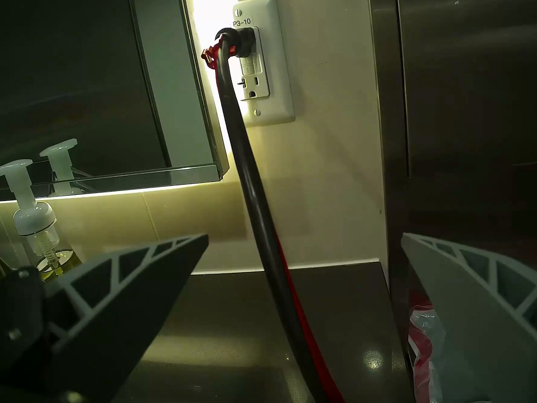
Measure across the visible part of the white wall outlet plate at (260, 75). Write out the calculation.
Real span ≈ 12.1 cm
Opposite edges: (247, 0), (268, 124)
Span in pixels = √((268 − 247)² + (124 − 0)²) = 126 px
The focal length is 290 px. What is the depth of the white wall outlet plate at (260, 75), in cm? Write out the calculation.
Depth = focal length × real span ÷ span in pixels = 290 × 12.1 ÷ 126 = 27.8 cm
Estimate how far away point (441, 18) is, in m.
0.26
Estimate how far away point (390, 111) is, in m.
0.29
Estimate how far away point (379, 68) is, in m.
0.28
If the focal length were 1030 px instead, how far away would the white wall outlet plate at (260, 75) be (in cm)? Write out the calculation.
Depth = focal length × real span ÷ span in pixels = 1030 × 12.1 ÷ 126 = 98.9 cm
